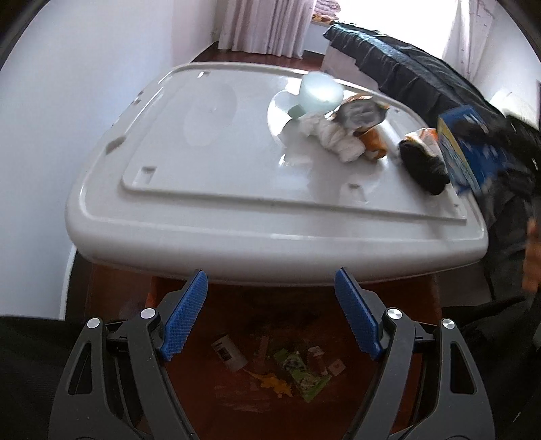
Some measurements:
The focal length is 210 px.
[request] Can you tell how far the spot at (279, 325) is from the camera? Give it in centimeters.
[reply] 42.2 centimeters
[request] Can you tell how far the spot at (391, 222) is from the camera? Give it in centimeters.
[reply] 20.3 centimeters
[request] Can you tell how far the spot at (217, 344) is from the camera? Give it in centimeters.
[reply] 36.6 centimeters
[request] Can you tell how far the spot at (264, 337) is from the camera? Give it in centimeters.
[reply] 40.2 centimeters
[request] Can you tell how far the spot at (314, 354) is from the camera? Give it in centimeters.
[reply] 38.7 centimeters
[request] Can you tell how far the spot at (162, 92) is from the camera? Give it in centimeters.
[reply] 27.6 centimeters
